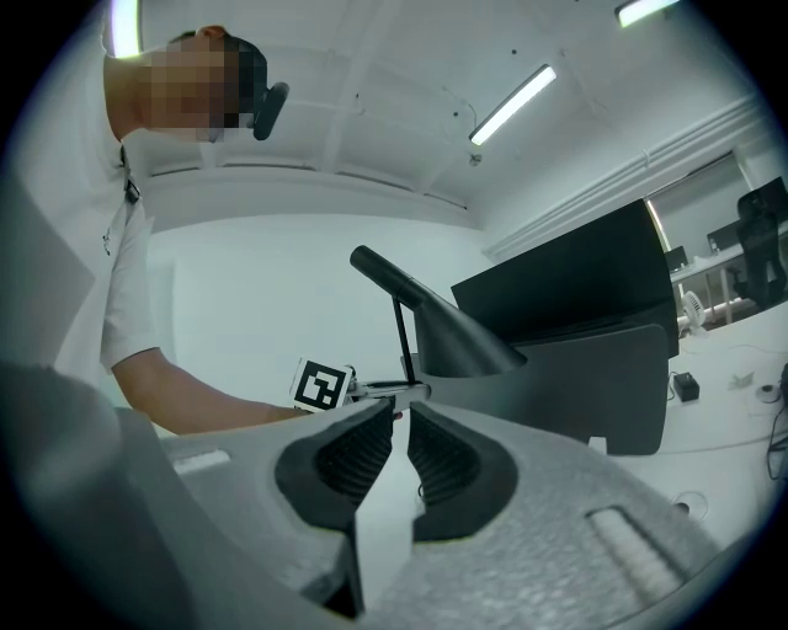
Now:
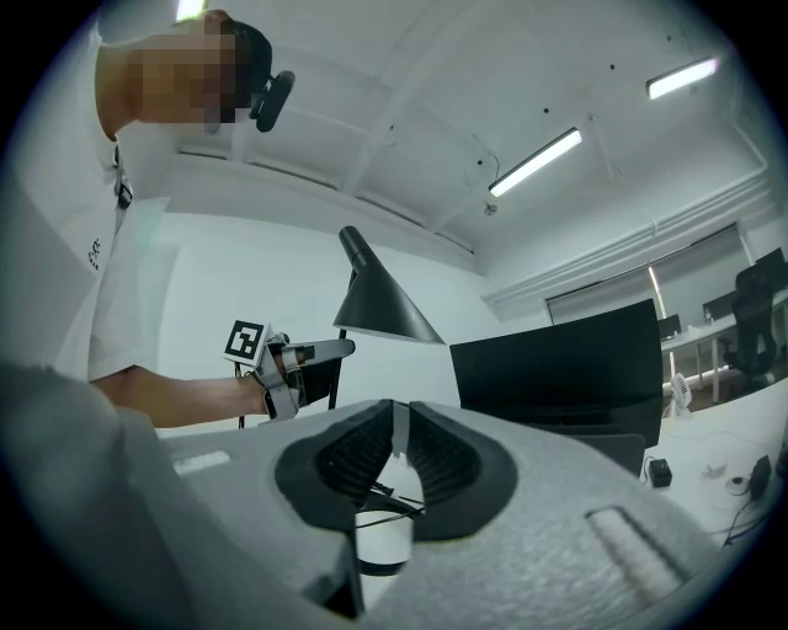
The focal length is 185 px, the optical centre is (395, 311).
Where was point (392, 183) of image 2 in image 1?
[369, 152]
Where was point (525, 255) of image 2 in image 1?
[519, 202]
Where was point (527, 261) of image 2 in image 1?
[522, 208]
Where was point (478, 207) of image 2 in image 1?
[462, 160]
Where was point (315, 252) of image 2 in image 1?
[306, 235]
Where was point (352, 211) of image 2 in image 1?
[336, 187]
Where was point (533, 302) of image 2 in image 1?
hidden
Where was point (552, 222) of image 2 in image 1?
[541, 164]
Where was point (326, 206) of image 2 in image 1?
[308, 188]
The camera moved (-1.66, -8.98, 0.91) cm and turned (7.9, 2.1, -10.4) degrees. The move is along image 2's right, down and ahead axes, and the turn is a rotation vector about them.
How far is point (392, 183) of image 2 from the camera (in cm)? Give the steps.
In image 1: (369, 152)
Lens distortion: too large to triangulate
Depth ≈ 242.0 cm
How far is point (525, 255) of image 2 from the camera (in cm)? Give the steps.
In image 1: (519, 202)
Lens distortion: too large to triangulate
Depth ≈ 280.1 cm
